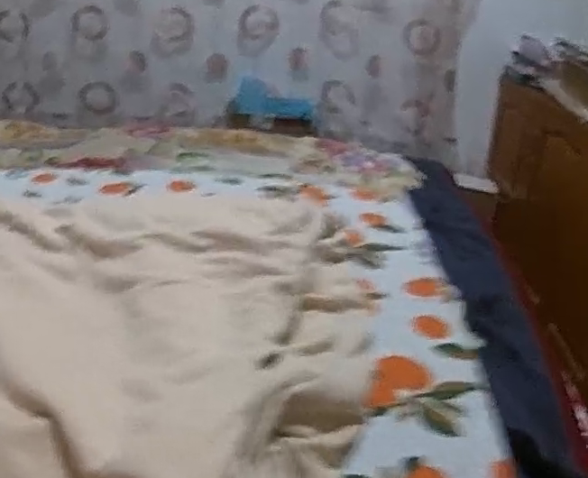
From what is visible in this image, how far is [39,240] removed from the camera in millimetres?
313

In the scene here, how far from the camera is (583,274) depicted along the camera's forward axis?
4.809 ft

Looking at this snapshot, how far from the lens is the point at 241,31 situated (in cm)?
202.7

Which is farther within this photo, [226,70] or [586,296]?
[226,70]

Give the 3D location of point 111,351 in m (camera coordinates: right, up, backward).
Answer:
(-0.080, -0.049, -0.231)

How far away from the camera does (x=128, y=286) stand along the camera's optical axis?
0.261m

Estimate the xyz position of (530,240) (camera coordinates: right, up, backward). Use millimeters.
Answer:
(838, 42, -1843)

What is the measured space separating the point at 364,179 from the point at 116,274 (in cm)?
108.9

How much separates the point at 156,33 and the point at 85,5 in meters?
0.297

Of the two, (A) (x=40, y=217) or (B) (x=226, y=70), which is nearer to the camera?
(A) (x=40, y=217)

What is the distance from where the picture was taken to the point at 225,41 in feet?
6.701

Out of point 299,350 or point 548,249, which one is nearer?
point 299,350

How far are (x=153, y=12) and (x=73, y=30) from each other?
1.050 feet

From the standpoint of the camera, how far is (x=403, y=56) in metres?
2.046

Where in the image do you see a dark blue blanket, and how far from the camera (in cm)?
(535, 436), 59.9 cm

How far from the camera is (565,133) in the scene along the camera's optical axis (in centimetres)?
161.7

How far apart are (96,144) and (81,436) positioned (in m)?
1.314

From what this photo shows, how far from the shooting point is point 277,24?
202.2 centimetres
